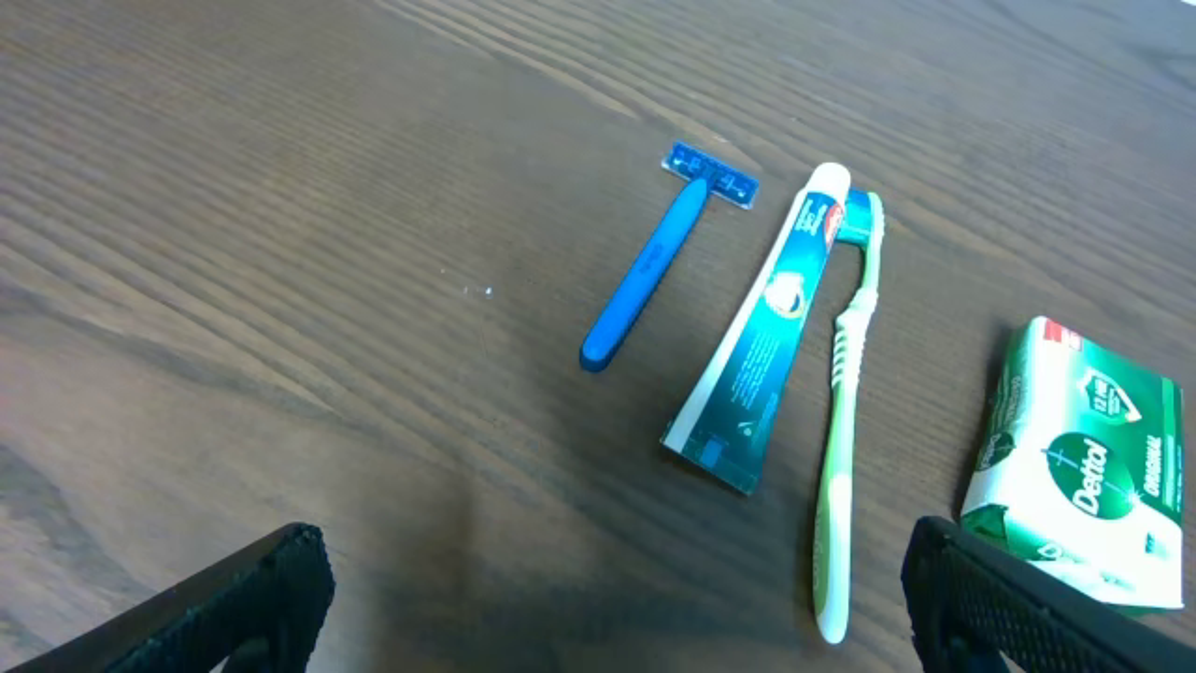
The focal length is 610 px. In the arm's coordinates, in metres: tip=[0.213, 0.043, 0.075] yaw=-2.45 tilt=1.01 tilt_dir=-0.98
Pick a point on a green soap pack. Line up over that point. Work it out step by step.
Green soap pack: pixel (1073, 501)
Going straight down, the gripper lands at: (544, 619)
Error right in the picture ≈ 0.155 m
Error up in the picture ≈ 0.033 m
Picture right, in the arm's axes = (cos(yaw), sin(yaw)) = (cos(-2.45), sin(-2.45)) = (-0.770, -0.638)
Picture up, in the arm's axes = (-sin(yaw), cos(yaw)) = (0.638, -0.770)
Move = error right × picture right + error up × picture up = 0.155 × (-0.770, -0.638) + 0.033 × (0.638, -0.770) = (-0.098, -0.124) m
New position = tip + move = (0.213, 0.043) + (-0.098, -0.124) = (0.115, -0.081) m
Distance to move = √((-0.098)² + (-0.124)²) = 0.158 m
Already lined up (within 0.02 m)? 0.158 ≥ 0.02, so no
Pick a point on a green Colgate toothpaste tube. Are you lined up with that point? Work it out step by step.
Green Colgate toothpaste tube: pixel (720, 429)
Going straight down, the gripper lands at: (544, 619)
Error right in the picture ≈ 0.053 m
Error up in the picture ≈ 0.058 m
Picture right, in the arm's axes = (cos(yaw), sin(yaw)) = (cos(-2.45), sin(-2.45)) = (-0.770, -0.638)
Picture up, in the arm's axes = (-sin(yaw), cos(yaw)) = (0.638, -0.770)
Move = error right × picture right + error up × picture up = 0.053 × (-0.770, -0.638) + 0.058 × (0.638, -0.770) = (-0.004, -0.078) m
New position = tip + move = (0.213, 0.043) + (-0.004, -0.078) = (0.209, -0.035) m
Distance to move = √((-0.004)² + (-0.078)²) = 0.078 m
Lined up (within 0.02 m)? 0.078 ≥ 0.02, so no
